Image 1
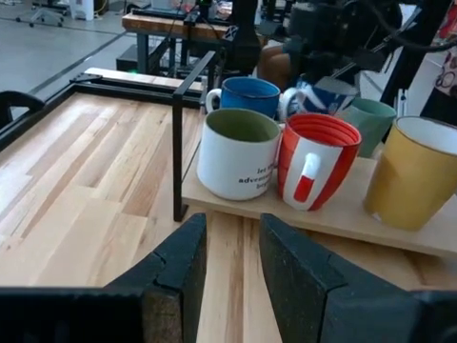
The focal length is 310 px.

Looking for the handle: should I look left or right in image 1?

Right.

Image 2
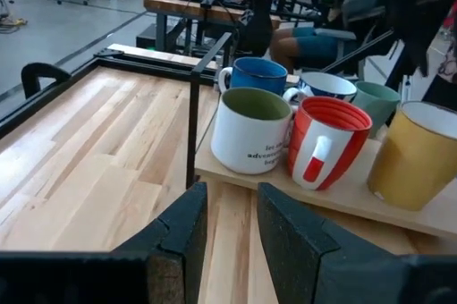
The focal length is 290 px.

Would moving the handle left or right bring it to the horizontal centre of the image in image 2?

Left.

